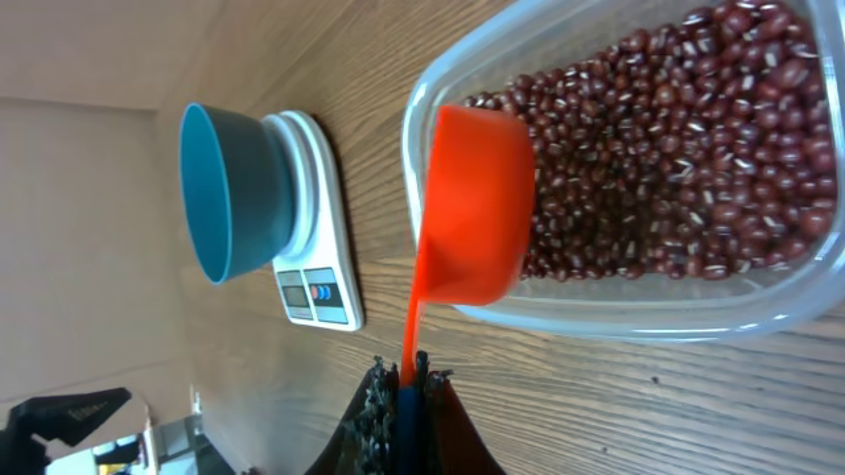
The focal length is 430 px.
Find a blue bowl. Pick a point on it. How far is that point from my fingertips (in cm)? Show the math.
Where the fingertips would meet: at (417, 392), depth ≈ 9.5 cm
Blue bowl: at (239, 198), depth ≈ 33.7 cm
Ahead = object depth − fingertip depth = 33.7 − 9.5 = 24.2 cm
Right of the fingertips ≈ -14.1 cm
Down from the fingertips ≈ -6.4 cm
Total distance = √(ahead² + right² + down²) = √(24.2² + (-14.1)² + (-6.4)²) = 28.7 cm
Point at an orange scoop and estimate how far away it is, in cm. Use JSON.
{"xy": [479, 185], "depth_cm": 11.6}
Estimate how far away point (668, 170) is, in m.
0.16
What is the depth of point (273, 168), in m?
0.37
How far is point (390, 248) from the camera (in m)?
0.35
